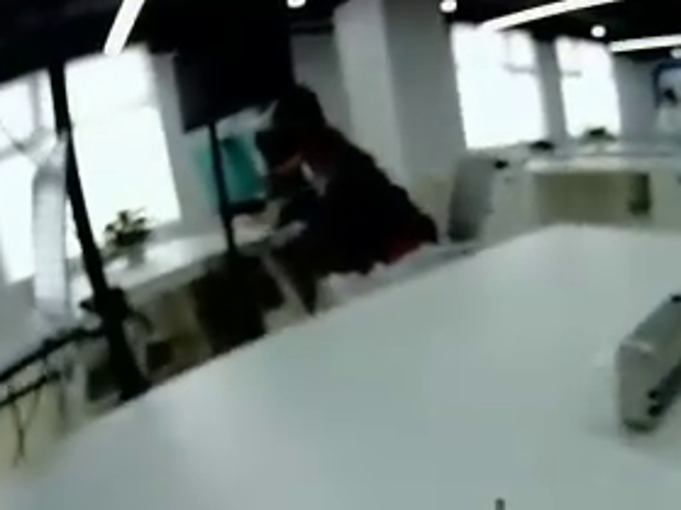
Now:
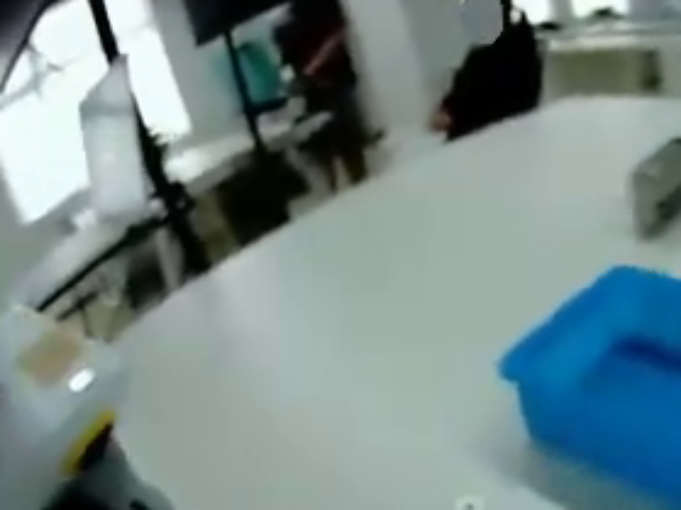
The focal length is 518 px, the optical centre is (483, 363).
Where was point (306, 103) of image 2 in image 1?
[284, 209]
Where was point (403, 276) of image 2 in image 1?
[317, 465]
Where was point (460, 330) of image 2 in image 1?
out of view
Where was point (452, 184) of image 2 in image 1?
[405, 330]
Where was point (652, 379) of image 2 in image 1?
out of view
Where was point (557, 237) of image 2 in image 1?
[517, 427]
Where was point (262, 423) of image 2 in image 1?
out of view
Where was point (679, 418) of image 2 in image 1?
out of view
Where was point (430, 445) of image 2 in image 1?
out of view
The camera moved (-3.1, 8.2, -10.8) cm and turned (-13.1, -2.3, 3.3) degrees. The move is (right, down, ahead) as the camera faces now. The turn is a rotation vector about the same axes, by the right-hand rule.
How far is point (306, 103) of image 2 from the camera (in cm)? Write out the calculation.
Match in image 1: (284, 209)
Lens distortion: too large to triangulate
Depth by eye: about 199.9 cm
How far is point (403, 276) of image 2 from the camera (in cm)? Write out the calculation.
Match in image 1: (317, 465)
Lens distortion: too large to triangulate
Depth by eye: about 49.9 cm
